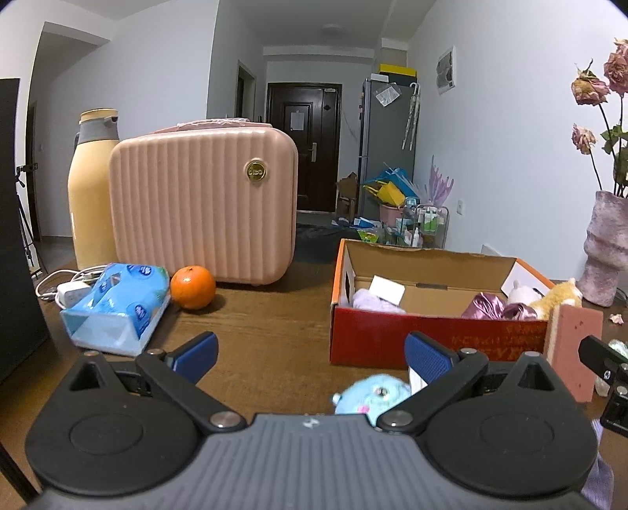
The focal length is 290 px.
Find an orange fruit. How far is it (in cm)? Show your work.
Position in the image: (193, 286)
Edges: (193, 265), (193, 310)
Span in pixels = 310 - 265 = 45 px
Actual span: about 5.9 cm
Distance = focal length * actual span / span in pixels = 290 * 5.9 / 45 = 38.0 cm
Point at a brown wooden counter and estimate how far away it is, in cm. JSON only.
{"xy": [267, 326], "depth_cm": 35.4}
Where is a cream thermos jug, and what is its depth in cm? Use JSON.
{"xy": [88, 188], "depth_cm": 39.7}
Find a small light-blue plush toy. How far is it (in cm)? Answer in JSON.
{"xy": [371, 394], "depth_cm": 20.3}
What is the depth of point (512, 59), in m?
0.91
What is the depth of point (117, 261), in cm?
46.6
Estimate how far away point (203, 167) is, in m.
0.37
